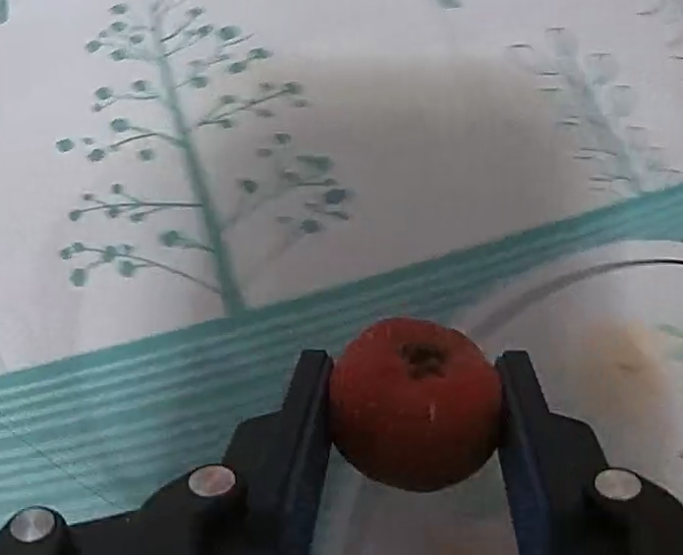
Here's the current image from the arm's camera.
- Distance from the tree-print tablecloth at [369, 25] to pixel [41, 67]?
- The distance is about 11.7 cm.
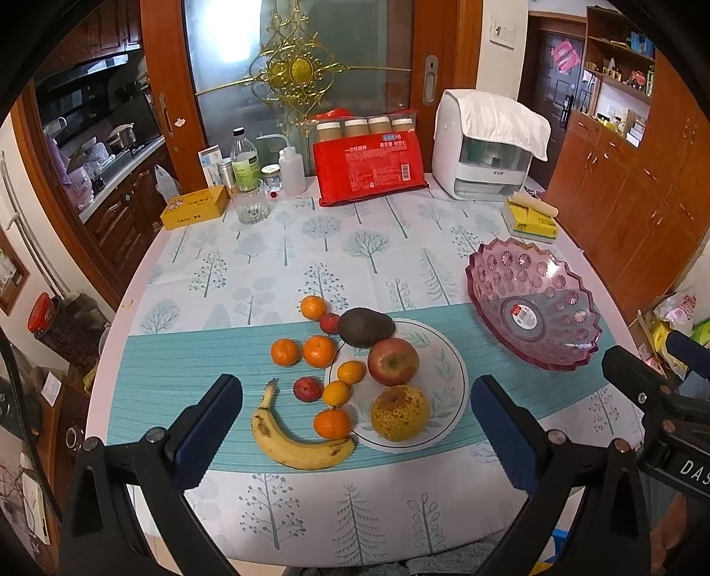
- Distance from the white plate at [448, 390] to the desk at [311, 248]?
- The distance is about 37.0 cm.
